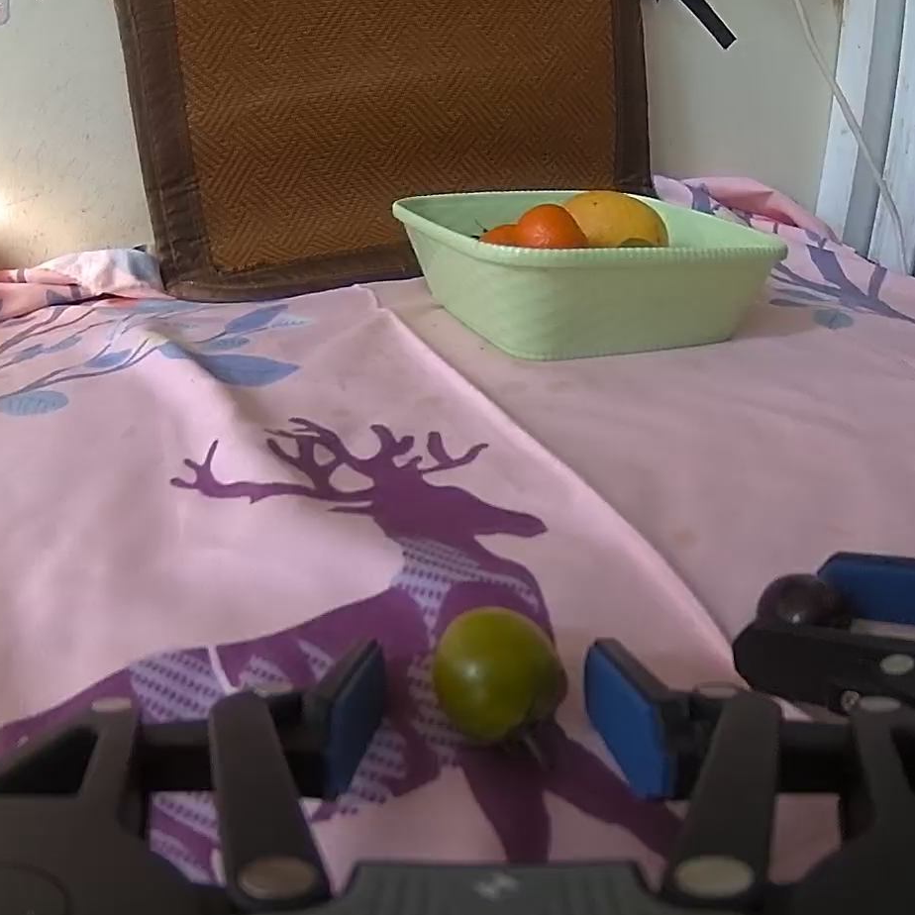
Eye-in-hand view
[request] On screen, relative to the brown woven cushion at <359, 21>, is the small green fruit at <497, 669> up or down?
[reply] down
[request] left or right: which way must the yellow fruit at <613, 218> shift to be centred horizontally in the frame?
[reply] left
[request] For the yellow fruit at <613, 218> to reach the location of the pale green bowl at <530, 303>, what distances along the camera's left/right, up/down and forward/back are needed? (Unit: cm)
[reply] 4.5 left, 5.8 down, 4.8 back
[request] So to get the small green fruit at <497, 669> to the pale green bowl at <530, 303>, are we moving it closer to the camera or farther from the camera?
[reply] farther
[request] in this photo, which way does the pale green bowl at <530, 303> have to slide to end up at the brown woven cushion at <359, 21>: right or left?
[reply] left
[request] In this wrist-camera image, is the small green fruit at <497, 669> farther from the camera than the brown woven cushion at <359, 21> or closer to it?
[reply] closer
[request] I need the brown woven cushion at <359, 21> at the small green fruit at <497, 669>. Do I move it left or right in the picture?
[reply] right
[request] Is the small green fruit at <497, 669> skinnier than 4 centimetres? Answer yes or no.
[reply] Yes.
